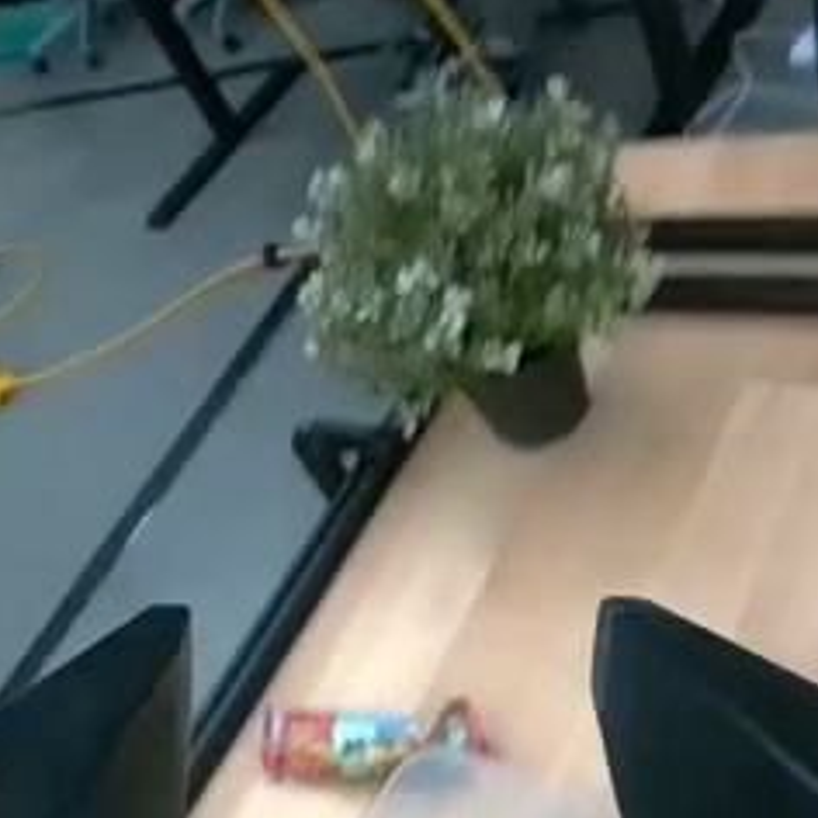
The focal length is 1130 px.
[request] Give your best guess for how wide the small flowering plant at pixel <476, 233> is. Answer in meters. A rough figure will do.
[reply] 0.19 m wide.
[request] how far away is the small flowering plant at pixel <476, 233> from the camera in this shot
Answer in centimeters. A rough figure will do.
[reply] Close to 57 cm.
